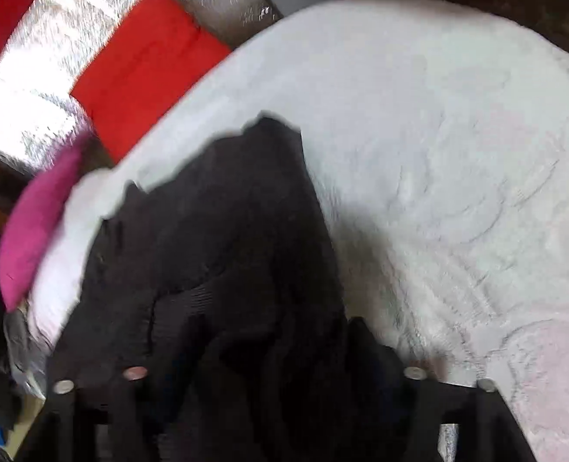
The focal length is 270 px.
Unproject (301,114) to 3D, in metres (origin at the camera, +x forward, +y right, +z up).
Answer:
(0.206, 0.015, 0.096)

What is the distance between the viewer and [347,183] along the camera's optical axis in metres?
0.16

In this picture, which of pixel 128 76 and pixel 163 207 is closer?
pixel 163 207

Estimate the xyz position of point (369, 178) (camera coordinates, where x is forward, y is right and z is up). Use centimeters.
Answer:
(15.2, 5.1, 3.2)

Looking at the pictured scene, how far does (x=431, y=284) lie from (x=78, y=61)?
95.0 cm

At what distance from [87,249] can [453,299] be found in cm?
57.4

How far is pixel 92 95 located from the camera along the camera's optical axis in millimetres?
532

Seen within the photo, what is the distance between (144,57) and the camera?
18.93 inches

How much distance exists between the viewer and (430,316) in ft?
0.34

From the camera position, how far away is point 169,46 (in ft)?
1.55

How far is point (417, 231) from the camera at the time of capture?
12.3cm

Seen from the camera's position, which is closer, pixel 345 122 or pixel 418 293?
pixel 418 293

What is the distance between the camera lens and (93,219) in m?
0.45

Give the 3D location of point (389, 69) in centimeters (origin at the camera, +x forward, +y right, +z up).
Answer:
(17.5, 8.6, 13.2)

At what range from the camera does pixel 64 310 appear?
1.443 feet

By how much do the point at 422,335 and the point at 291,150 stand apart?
0.432ft

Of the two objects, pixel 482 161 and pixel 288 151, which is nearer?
pixel 482 161

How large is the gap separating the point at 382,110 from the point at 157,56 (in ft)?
1.92

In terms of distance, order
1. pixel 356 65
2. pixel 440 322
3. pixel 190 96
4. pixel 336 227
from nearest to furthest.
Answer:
1. pixel 440 322
2. pixel 336 227
3. pixel 356 65
4. pixel 190 96

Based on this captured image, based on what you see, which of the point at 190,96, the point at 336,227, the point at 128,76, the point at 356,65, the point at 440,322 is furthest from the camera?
the point at 128,76

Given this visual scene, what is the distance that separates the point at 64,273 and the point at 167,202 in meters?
0.44

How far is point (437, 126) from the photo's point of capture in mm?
134

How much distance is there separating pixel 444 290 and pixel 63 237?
64.7 cm
